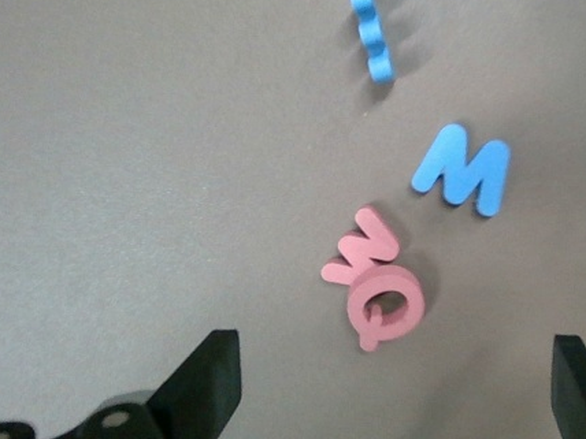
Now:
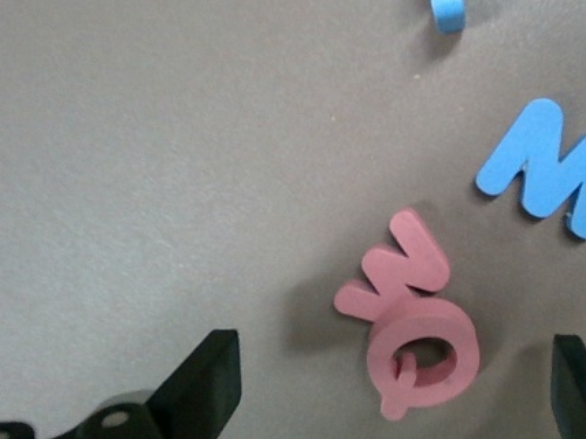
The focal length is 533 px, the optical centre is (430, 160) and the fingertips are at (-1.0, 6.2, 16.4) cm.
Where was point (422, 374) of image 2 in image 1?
[386, 317]
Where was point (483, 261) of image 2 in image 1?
[422, 237]
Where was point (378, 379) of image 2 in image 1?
[356, 323]
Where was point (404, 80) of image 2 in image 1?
[357, 117]
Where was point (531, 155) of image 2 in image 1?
[447, 163]
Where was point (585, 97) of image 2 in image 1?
[481, 121]
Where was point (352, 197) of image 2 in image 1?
[327, 201]
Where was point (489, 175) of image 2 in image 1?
[420, 179]
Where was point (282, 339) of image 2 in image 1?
[286, 304]
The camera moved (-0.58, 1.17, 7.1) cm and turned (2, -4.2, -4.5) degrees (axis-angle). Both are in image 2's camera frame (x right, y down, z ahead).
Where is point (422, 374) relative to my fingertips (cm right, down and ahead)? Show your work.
In image 1: (386, 317)
Lens distortion: small
Corrected for the turn = (386, 317) rotated by (-2, 4.2, 4.5) degrees = (412, 334)
Disparity in y = 334 − 374 = -40 px
Pixels from centre = 334 − 160 = 174 px
Depth = (focal length × move down − pixels from centre × move ahead) ÷ disparity = (533 × 1.17 − 174 × 7.1) ÷ (-40) = (623.61 − 1235.4) ÷ (-40) = -611.79 ÷ (-40) = 15.3 cm
Right of the camera = (x − centre x) × depth ÷ focal length = (422 − 430) × 15.3 ÷ 533 = -0.2 cm
Down from the camera = (y − centre y) × depth ÷ focal length = (374 − 160) × 15.3 ÷ 533 = 6.1 cm
Offset = (right, down, depth) − fingertips = (-0.2, 6.1, 15.3) − (-1.0, 6.2, 16.4) = (0.8, -0.1, -1.1) cm
Between the fingers? yes
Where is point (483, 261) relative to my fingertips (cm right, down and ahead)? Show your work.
In image 1: (422, 237)
Lens distortion: small
Corrected for the turn = (422, 237) rotated by (-2, 4.2, 4.5) degrees = (454, 257)
Disparity in x = 454 − 483 = -29 px
Pixels from centre = 454 − 430 = 24 px
Depth = (focal length × move right − pixels from centre × move ahead) ÷ disparity = (533 × (-0.58) − 24 × 7.1) ÷ (-29) = (-309.14 − 170.4) ÷ (-29) = -479.54 ÷ (-29) = 16.5 cm
Right of the camera = (x − centre x) × depth ÷ focal length = (483 − 430) × 16.5 ÷ 533 = 1.6 cm
Down from the camera = (y − centre y) × depth ÷ focal length = (261 − 160) × 16.5 ÷ 533 = 3.1 cm
Offset = (right, down, depth) − fingertips = (1.6, 3.1, 16.5) − (-1.0, 6.2, 16.4) = (2.6, -3.1, 0.1) cm
Between the fingers? no
